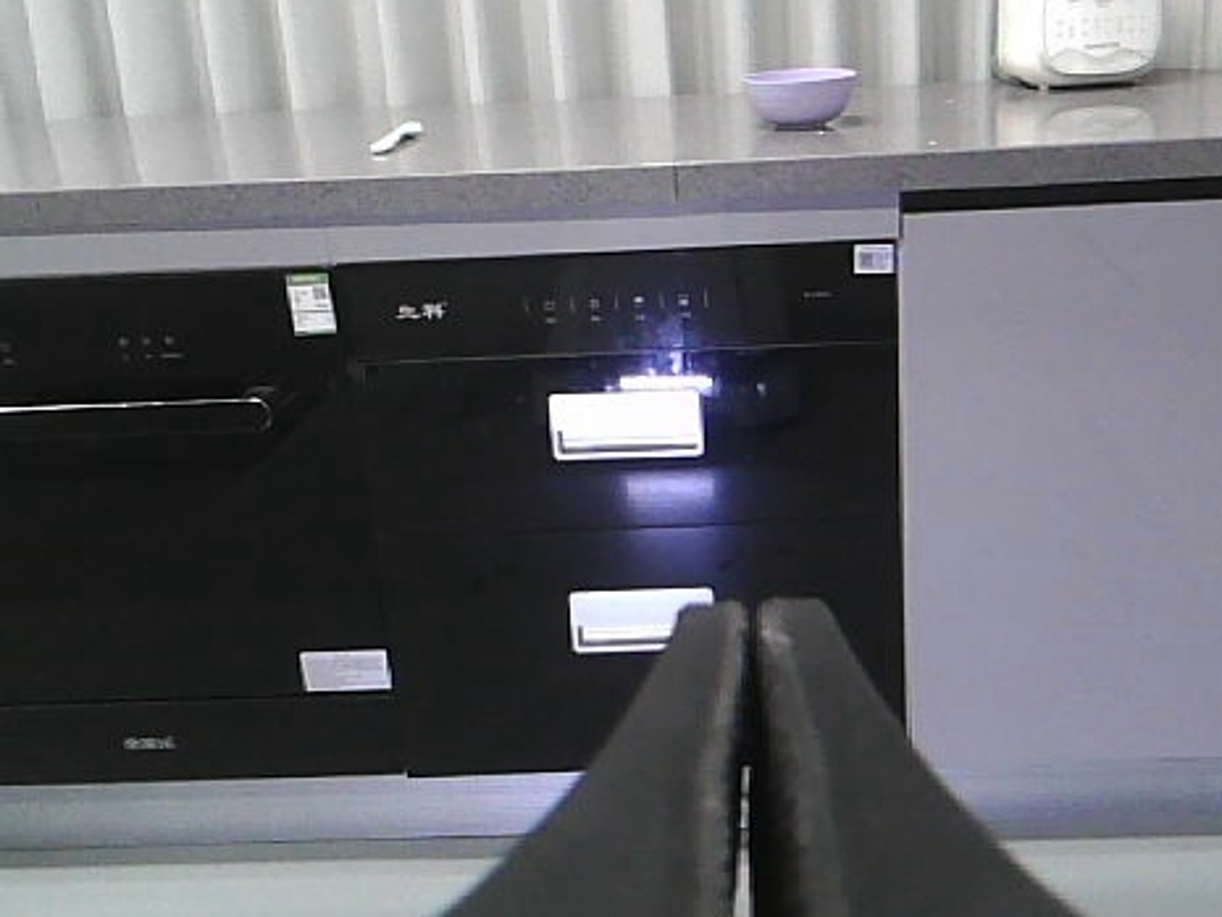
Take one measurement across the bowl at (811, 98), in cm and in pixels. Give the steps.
Real size ≈ 10.8 cm
Edge pixels: (750, 98), (847, 98)
Size in pixels = 847 - 750 = 97 px
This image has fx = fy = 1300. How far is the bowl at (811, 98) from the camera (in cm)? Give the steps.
Distance = focal length · real size / size in pixels = 1300 · 10.8 / 97 = 144.7 cm
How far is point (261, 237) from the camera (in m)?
1.330
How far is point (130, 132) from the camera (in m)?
1.750
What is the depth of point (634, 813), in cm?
8.1
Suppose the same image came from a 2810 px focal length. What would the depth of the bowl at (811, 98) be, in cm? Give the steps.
Distance = focal length · real size / size in pixels = 2810 · 10.8 / 97 = 312.9 cm
